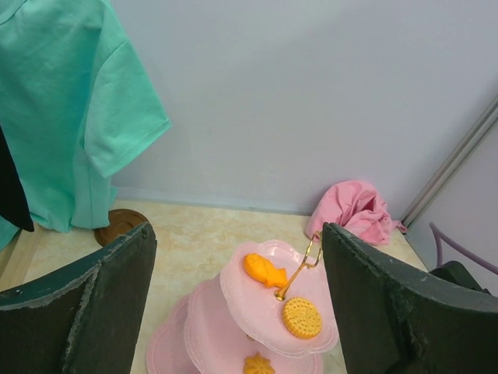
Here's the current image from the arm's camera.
Side of the orange fish snack the gripper is on (as seen in the image): left
the location of the orange fish snack at column 264, row 270 relative to the round biscuit at column 303, row 317, in camera left/right, up/down, forward/back: 41 mm left, 46 mm up and 28 mm forward
